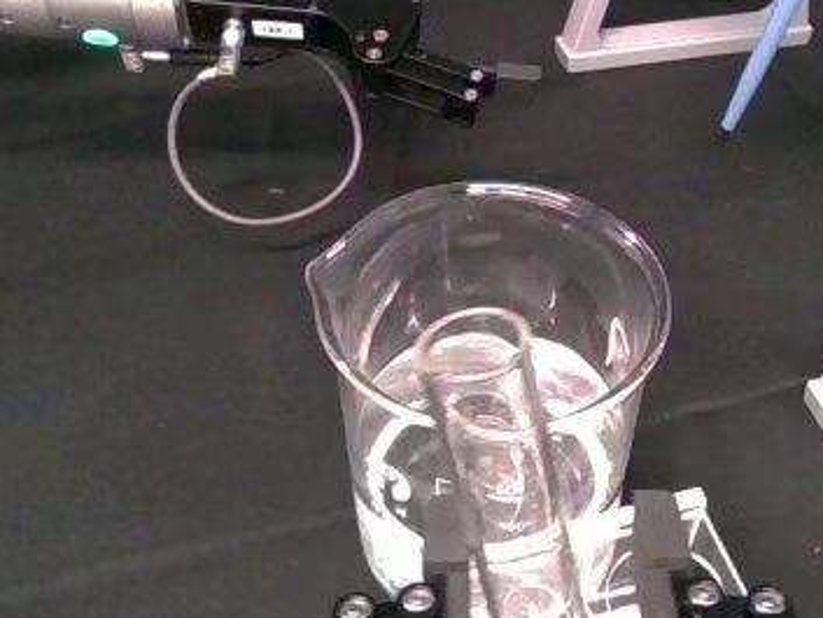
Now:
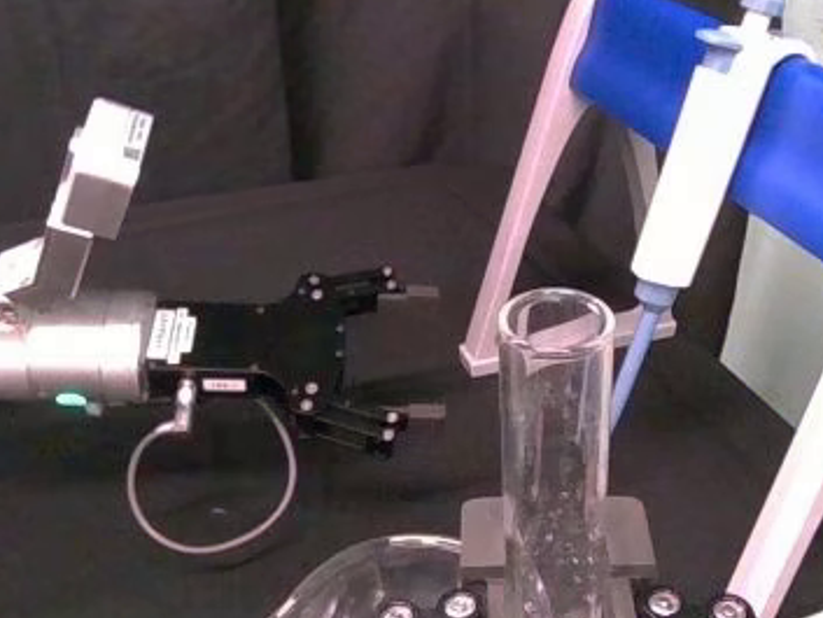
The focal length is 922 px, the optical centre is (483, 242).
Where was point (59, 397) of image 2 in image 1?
[86, 34]
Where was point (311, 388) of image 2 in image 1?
[380, 35]
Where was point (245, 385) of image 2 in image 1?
[302, 32]
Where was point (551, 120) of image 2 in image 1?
out of view
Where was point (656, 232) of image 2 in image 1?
out of view
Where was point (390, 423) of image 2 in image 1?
[474, 82]
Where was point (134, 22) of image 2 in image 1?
out of view
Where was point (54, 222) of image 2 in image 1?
out of view
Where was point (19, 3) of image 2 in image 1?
out of view
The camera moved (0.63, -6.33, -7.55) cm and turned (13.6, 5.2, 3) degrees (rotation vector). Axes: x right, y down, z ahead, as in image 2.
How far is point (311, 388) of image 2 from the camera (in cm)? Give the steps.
Same point in image 1: (380, 35)
Lens distortion: small
Corrected for the turn = (380, 35) rotated by (-13.6, -5.2, -3) degrees = (292, 264)
Shift in y = 264 - 388 = -124 px
Pixels from centre = 264 - 242 = 22 px
Depth = (focal length * move down - pixels from centre * move ahead) / shift = (922 * (-6.33) - 22 * (-7.55)) / (-124) = (-5836.26 - (-166.1)) / (-124) = -5670.16 / (-124) = 45.7 cm
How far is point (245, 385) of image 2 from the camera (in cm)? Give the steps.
Same point in image 1: (302, 32)
Lens distortion: small
Corrected for the turn = (302, 32) rotated by (-13.6, -5.2, -3) degrees = (213, 264)
Shift in y = 264 - 385 = -121 px
Pixels from centre = 264 - 242 = 22 px
Depth = (focal length * move down - pixels from centre * move ahead) / shift = (922 * (-6.33) - 22 * (-7.55)) / (-121) = (-5836.26 - (-166.1)) / (-121) = -5670.16 / (-121) = 46.9 cm
